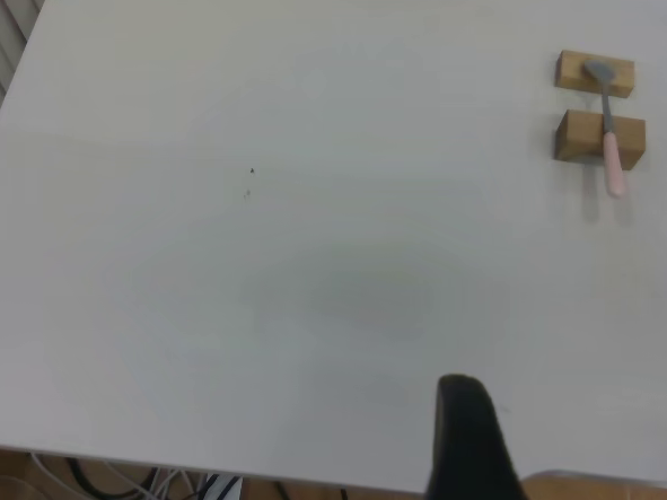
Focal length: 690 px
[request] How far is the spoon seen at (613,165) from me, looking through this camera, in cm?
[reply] About 51.0 cm.
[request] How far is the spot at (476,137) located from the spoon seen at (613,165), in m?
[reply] About 0.106 m.
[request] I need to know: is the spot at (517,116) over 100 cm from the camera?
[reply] No.
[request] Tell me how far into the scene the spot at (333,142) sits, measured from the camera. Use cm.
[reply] About 55.5 cm.
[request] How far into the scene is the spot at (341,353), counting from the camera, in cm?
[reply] About 47.3 cm.
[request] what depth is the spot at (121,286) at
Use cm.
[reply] About 49.3 cm.
